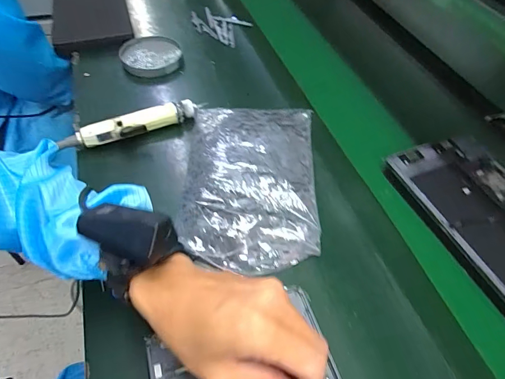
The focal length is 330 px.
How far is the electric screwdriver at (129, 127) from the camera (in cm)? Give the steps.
Opposite edges: (57, 145), (202, 105)
True span across the view ~ 23.5 cm
Apparent span = sqrt((202 - 57)**2 + (145 - 105)**2) = 150 px
Depth = focal length * true span / apparent span = 330 * 23.5 / 150 = 51.7 cm
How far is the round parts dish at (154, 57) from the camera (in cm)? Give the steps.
Opposite edges: (120, 61), (182, 53)
True span across the view ~ 12.3 cm
Apparent span = sqrt((182 - 120)**2 + (61 - 53)**2) = 63 px
Depth = focal length * true span / apparent span = 330 * 12.3 / 63 = 64.4 cm
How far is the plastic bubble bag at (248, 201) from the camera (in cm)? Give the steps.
Opposite edges: (247, 108), (247, 274)
True span across the view ~ 23.4 cm
Apparent span = 274 - 108 = 166 px
Depth = focal length * true span / apparent span = 330 * 23.4 / 166 = 46.5 cm
